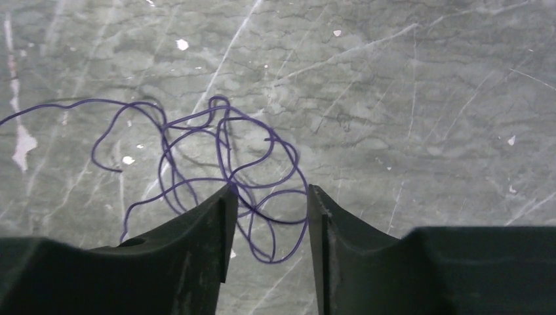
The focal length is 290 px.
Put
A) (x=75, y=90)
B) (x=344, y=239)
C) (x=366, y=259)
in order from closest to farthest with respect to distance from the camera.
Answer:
(x=366, y=259) → (x=344, y=239) → (x=75, y=90)

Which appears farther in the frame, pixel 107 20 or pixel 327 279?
pixel 107 20

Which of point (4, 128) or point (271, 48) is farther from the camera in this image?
point (4, 128)

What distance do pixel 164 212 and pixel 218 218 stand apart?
0.126 m

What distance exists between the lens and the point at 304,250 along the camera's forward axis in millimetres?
224

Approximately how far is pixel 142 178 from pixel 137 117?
4.7cm

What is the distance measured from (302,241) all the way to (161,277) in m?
0.169

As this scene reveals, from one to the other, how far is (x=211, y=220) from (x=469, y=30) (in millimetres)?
178

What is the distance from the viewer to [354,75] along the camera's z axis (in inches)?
7.05

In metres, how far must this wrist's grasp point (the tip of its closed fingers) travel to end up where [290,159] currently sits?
0.055

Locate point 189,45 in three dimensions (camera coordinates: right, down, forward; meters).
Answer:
(-0.060, -0.071, 0.181)

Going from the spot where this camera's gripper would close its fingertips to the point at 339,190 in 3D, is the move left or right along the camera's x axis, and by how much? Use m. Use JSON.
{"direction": "right", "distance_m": 0.046}

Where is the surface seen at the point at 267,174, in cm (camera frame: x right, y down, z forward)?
(-1.1, 1.3, 20.5)

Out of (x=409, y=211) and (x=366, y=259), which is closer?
(x=366, y=259)

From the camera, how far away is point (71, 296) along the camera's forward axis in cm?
4.1

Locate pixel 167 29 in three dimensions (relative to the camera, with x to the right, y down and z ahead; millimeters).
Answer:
(-73, -80, 179)

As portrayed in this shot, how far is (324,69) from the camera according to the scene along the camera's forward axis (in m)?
0.180

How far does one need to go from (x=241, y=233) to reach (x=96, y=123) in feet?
0.439

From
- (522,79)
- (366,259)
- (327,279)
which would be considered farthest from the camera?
(522,79)

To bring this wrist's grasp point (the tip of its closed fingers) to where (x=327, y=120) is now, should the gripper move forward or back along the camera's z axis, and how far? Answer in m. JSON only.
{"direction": "forward", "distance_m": 0.041}

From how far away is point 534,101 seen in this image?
17.6 cm

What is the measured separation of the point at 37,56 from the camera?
7.52 inches

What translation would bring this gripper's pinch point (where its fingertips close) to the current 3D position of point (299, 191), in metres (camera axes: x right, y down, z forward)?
(0.018, 0.007, 0.059)

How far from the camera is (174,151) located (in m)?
0.206

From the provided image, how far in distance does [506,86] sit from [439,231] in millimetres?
190

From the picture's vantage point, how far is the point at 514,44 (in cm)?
16.7

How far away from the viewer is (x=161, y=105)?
195 millimetres
